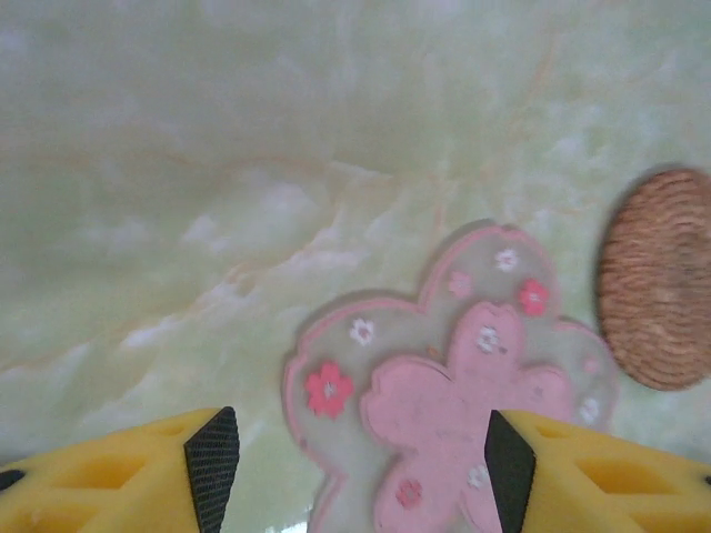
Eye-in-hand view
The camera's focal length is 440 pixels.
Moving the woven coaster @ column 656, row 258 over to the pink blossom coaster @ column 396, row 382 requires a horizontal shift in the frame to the left.
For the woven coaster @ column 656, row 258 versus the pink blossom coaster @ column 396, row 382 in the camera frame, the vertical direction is up.
